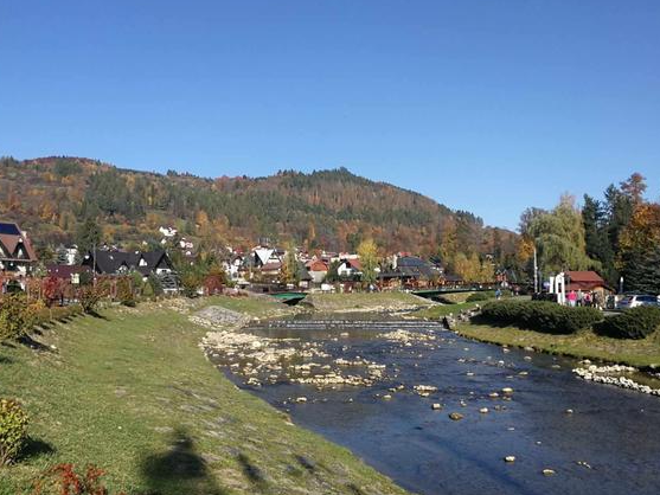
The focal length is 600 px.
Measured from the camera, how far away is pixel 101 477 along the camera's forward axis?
34.9ft

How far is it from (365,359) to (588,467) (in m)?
23.3

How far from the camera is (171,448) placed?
13.4m

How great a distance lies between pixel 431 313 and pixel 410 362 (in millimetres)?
41405

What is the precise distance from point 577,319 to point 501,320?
43.2 feet

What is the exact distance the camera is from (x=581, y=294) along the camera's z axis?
230ft

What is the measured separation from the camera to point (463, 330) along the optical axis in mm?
57971

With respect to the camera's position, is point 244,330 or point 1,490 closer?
point 1,490

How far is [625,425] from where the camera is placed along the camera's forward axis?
72.9 ft

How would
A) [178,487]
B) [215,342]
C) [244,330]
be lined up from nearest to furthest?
[178,487], [215,342], [244,330]

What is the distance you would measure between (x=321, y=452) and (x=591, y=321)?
105ft

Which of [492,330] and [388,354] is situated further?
[492,330]

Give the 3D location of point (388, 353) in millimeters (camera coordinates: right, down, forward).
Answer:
(4221, 7738, 43734)

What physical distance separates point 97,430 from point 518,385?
22894 millimetres

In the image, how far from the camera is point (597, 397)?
27.3 metres

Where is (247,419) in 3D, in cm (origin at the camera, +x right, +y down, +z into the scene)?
(-270, 562, 1944)

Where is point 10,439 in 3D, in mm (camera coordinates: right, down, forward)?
(-5320, 3206, 9855)

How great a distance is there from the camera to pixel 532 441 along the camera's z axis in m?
20.6

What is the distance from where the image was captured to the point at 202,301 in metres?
77.4

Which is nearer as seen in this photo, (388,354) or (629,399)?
(629,399)

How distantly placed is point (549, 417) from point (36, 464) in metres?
19.6

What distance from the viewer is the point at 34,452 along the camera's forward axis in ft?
36.9

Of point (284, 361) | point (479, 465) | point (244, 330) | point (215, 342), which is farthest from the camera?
point (244, 330)
